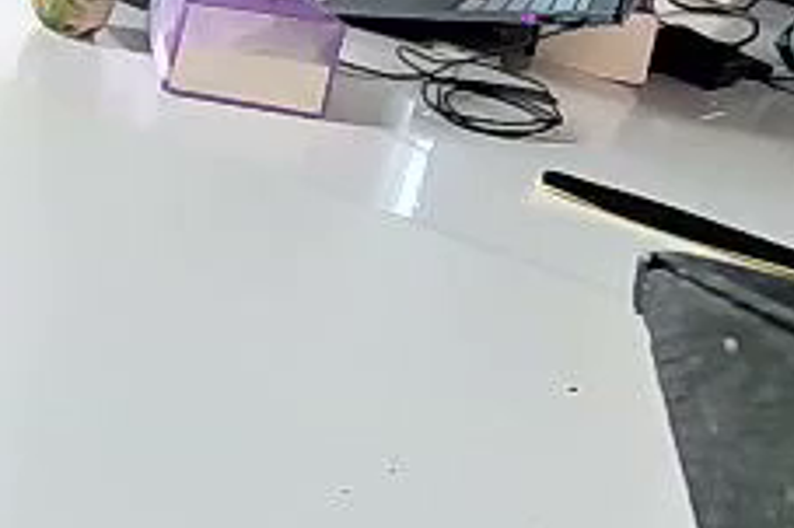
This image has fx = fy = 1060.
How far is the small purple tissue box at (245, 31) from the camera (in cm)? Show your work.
Real size ≈ 10.9 cm
Edges: (150, 17), (340, 46)
Apparent size = √((340 - 150)² + (46 - 17)²) = 192 px
Distance from the camera = focal length · real size / apparent size = 1060 · 10.9 / 192 = 60.2 cm
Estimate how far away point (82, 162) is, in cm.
48.3
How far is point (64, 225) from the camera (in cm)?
42.6
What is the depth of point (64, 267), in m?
0.397
